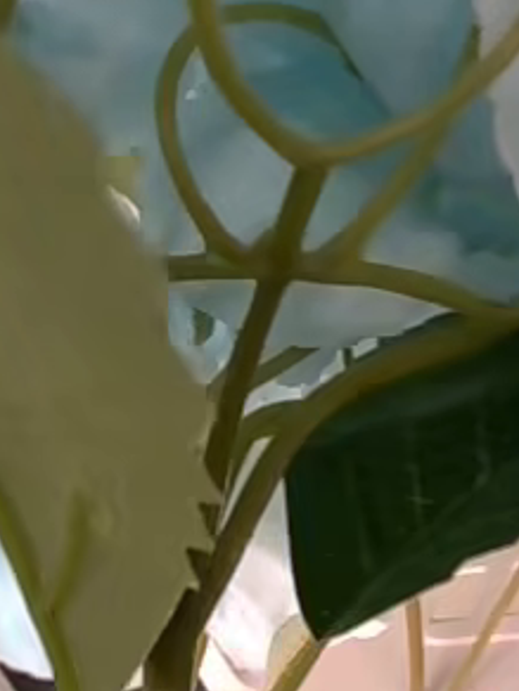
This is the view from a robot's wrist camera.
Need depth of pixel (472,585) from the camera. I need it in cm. 31.8 cm.
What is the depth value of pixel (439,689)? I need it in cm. 28.2 cm.
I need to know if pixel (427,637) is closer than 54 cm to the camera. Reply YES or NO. YES.
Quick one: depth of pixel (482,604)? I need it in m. 0.307 m.
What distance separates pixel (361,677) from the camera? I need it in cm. 30.1 cm.
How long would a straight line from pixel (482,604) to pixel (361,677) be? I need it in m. 0.046 m.
